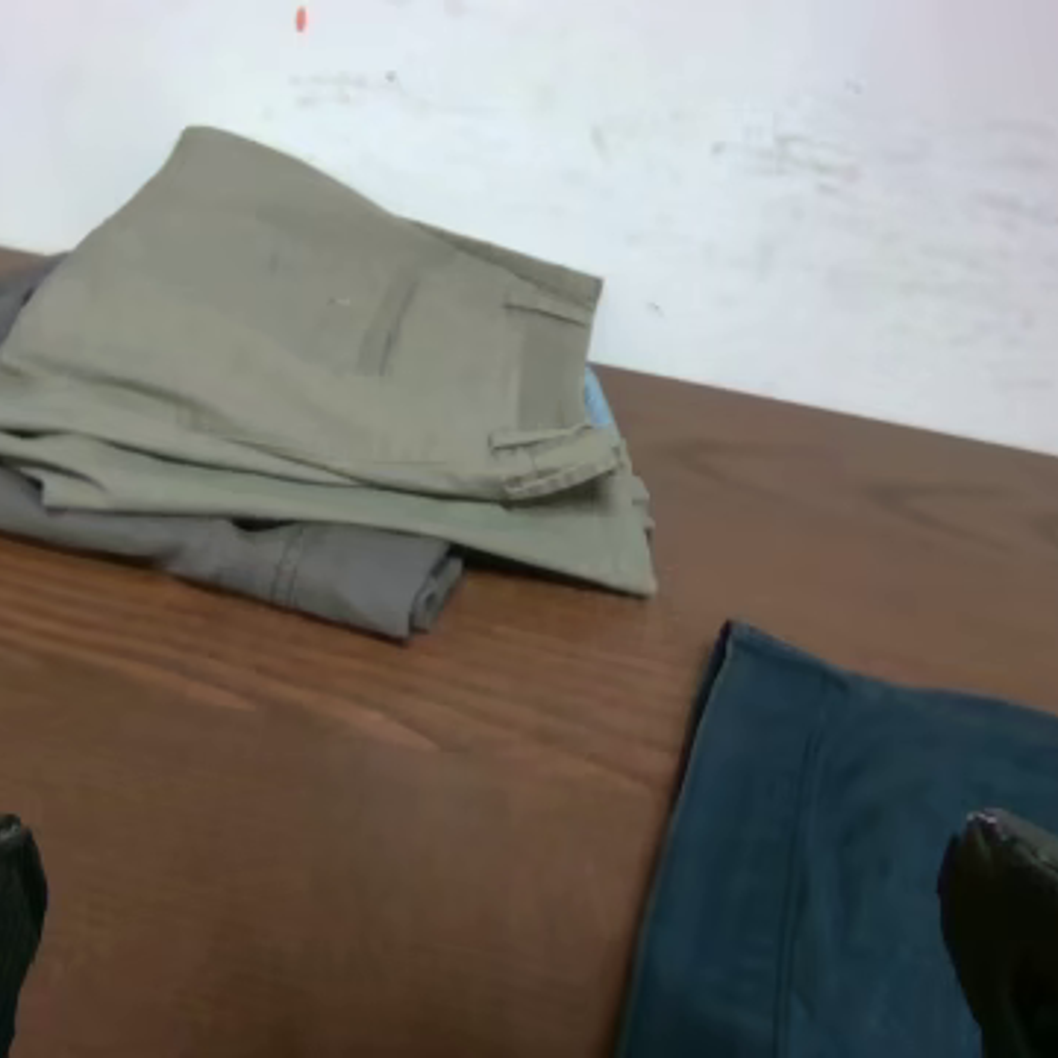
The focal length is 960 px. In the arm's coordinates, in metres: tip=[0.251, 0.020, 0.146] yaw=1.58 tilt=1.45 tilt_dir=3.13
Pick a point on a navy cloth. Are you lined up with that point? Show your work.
Navy cloth: at (847, 765)
Where the gripper would land, going straight down: below the image
Gap right in the image ≈ 0.150 m
Gap up in the image ≈ 0.174 m
Image right, in the arm's axes = (cos(yaw), sin(yaw)) = (cos(1.58), sin(1.58)) = (-0.009, 1.000)
Image up, in the arm's axes = (-sin(yaw), cos(yaw)) = (-1.000, -0.009)
Move = gap right * image right + gap up * image up = 0.150 * (-0.009, 1.000) + 0.174 * (-1.000, -0.009) = (-0.175, 0.148) m
Goal = tip + move = (0.251, 0.020) + (-0.175, 0.148) = (0.076, 0.168) m
Distance to move = sqrt((-0.175)^2 + 0.148^2) = 0.229 m
Lined up (within 0.02 m)? 0.229 >= 0.02, so no
